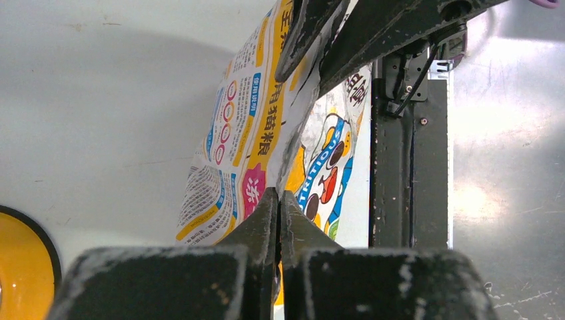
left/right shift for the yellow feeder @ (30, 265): 0.31 metres to the left.
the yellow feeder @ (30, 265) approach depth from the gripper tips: 0.04 metres.
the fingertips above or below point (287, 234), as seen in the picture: Above.
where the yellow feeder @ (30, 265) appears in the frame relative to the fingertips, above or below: Below.
